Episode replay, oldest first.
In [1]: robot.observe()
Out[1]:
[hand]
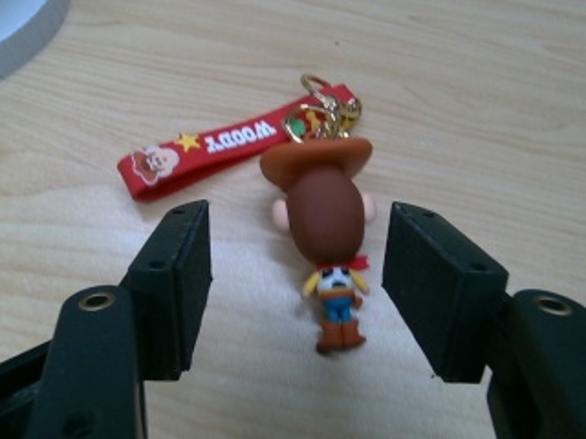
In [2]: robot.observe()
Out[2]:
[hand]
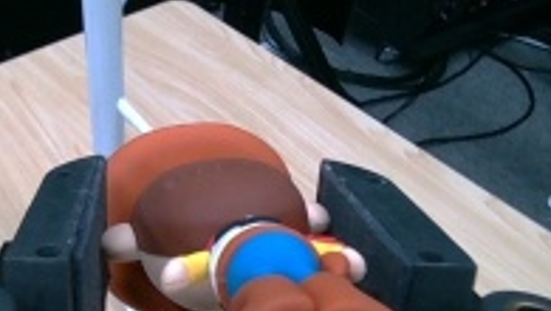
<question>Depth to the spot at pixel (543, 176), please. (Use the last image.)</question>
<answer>Somewhere near 153.6 centimeters.</answer>
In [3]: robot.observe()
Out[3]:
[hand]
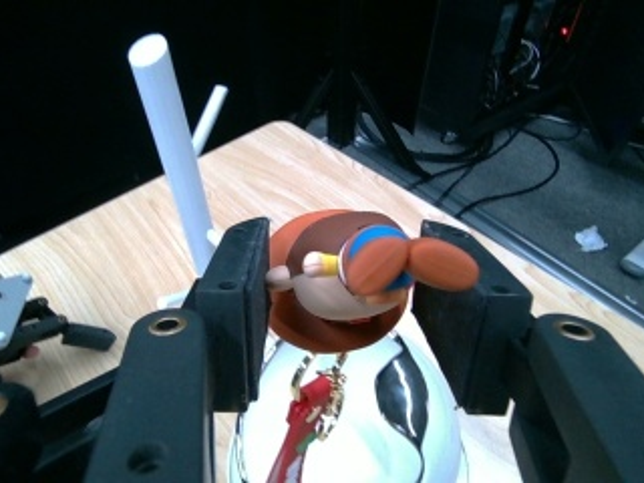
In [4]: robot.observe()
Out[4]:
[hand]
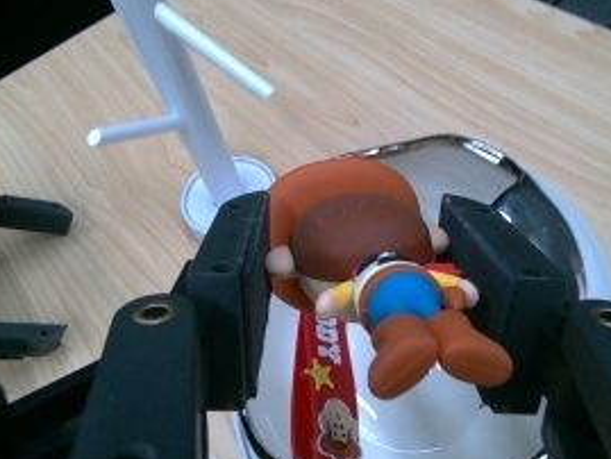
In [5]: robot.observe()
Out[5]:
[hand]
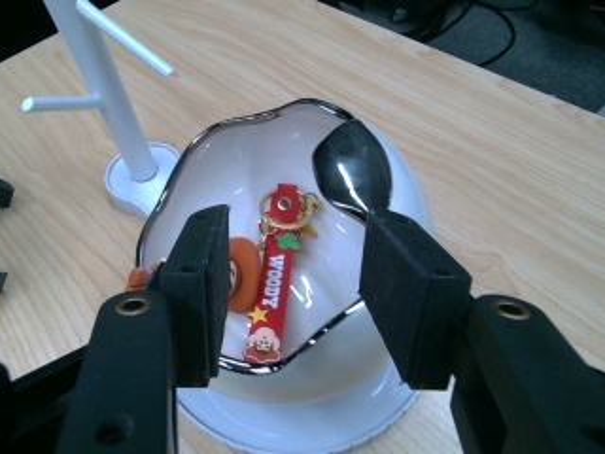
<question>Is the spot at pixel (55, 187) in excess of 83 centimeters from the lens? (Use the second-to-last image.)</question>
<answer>no</answer>
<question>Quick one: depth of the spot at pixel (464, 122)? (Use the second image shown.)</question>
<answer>Looks like 164.9 centimeters.</answer>
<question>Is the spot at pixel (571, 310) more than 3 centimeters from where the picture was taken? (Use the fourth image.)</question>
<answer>yes</answer>
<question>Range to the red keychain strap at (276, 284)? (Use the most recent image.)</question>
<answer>It's about 21.8 centimeters away.</answer>
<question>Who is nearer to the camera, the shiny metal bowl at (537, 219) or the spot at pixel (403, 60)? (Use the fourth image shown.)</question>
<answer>I'd say the shiny metal bowl at (537, 219).</answer>
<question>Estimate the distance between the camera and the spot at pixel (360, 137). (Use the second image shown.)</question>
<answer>Roughly 55.8 centimeters.</answer>
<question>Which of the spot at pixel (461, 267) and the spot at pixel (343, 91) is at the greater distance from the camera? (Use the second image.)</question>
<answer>The spot at pixel (343, 91), I'd say.</answer>
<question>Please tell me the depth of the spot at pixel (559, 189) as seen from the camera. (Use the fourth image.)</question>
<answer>27.0 centimeters from the camera.</answer>
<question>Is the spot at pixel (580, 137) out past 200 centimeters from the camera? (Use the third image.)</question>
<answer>no</answer>
